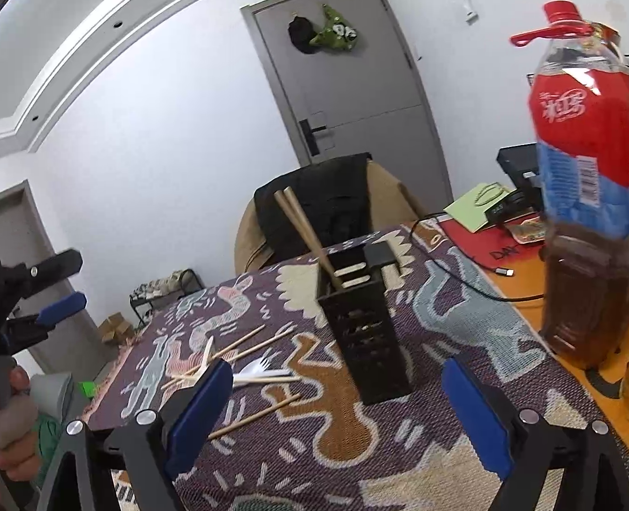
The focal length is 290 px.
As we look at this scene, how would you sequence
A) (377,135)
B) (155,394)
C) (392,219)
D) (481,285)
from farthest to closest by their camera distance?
(377,135), (392,219), (155,394), (481,285)

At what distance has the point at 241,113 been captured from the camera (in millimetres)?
1608

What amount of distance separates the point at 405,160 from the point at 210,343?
5.361 feet

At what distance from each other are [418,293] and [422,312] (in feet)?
0.14

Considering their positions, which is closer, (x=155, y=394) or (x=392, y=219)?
(x=155, y=394)

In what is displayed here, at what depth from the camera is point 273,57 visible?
1.46 meters

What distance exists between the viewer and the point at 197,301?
2.090ft

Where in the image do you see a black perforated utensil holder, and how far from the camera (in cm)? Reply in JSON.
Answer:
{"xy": [369, 327], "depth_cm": 19.8}

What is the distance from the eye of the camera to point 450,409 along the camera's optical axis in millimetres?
191

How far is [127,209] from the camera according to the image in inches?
73.39

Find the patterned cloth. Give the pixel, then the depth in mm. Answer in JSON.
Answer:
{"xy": [411, 480], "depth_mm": 148}

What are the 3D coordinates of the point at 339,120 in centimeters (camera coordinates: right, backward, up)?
(13.7, -160.3, 82.6)

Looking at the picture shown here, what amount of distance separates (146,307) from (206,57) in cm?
187.9

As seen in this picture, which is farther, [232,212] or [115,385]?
[232,212]

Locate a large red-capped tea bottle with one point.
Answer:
(588, 201)

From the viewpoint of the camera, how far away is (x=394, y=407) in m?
0.22

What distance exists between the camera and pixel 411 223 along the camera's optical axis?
1.918 feet

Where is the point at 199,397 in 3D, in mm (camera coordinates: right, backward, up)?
(-40, -83, -47)

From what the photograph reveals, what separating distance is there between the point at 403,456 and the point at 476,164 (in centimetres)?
140.5

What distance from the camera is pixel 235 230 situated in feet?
6.26
